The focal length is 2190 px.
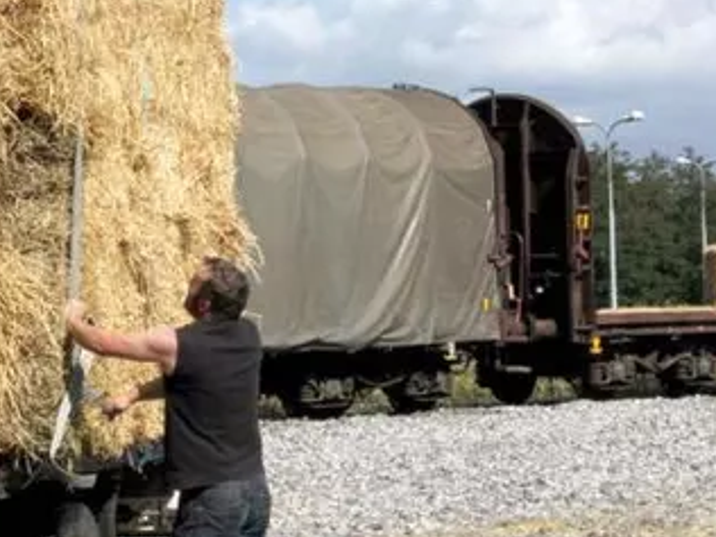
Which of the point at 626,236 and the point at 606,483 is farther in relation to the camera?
the point at 626,236

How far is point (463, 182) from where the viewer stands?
2750 centimetres

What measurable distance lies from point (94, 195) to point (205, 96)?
1.90 m

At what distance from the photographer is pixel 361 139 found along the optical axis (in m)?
26.6

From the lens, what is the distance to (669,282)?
67.6m

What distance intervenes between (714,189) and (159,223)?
227 feet

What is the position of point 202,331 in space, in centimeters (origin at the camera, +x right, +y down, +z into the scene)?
(-62, 25, 876)

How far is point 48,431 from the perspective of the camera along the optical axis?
860 centimetres

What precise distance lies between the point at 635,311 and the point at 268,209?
7.02 m

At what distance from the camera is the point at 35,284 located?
8488 mm

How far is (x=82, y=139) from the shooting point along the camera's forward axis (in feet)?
29.1

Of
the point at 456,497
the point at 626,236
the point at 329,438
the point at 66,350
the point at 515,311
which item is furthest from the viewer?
the point at 626,236

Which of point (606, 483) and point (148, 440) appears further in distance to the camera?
point (606, 483)

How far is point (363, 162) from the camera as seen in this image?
86.2 ft

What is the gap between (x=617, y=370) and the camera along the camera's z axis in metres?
29.7

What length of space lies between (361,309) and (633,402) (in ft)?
13.6

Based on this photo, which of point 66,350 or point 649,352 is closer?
point 66,350

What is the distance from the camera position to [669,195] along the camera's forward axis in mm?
74483

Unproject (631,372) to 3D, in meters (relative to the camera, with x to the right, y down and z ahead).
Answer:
(3.74, 1.43, 29.96)

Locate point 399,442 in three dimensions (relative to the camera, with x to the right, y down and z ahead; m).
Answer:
(0.43, 1.80, 22.66)

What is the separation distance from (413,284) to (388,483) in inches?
298

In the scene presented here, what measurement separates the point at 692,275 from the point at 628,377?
38.6 m

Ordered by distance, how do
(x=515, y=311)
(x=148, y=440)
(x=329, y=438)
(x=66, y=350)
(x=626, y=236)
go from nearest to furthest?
(x=66, y=350) → (x=148, y=440) → (x=329, y=438) → (x=515, y=311) → (x=626, y=236)
